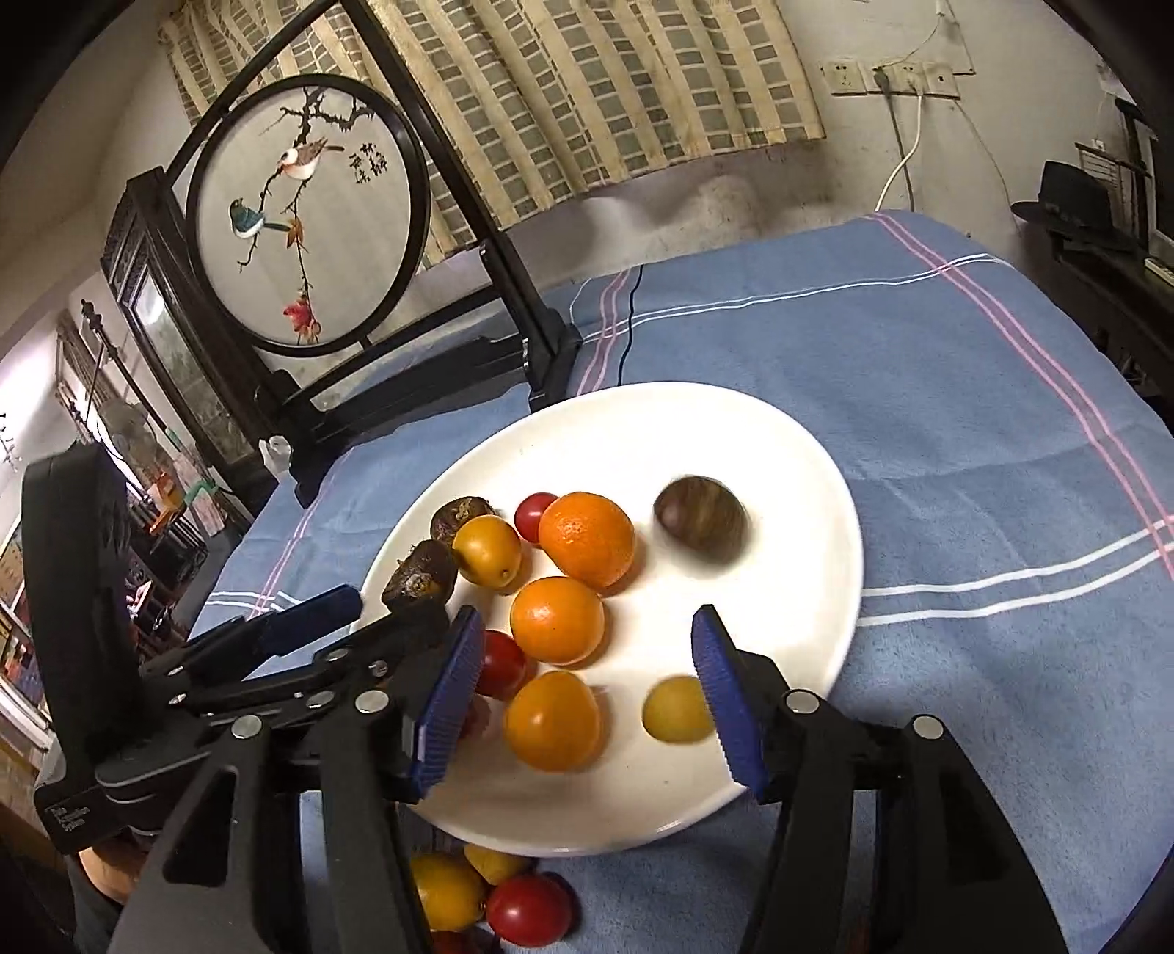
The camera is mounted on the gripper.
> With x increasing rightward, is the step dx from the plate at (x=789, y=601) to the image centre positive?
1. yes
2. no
2.
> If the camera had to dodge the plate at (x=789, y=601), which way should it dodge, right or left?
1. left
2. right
1.
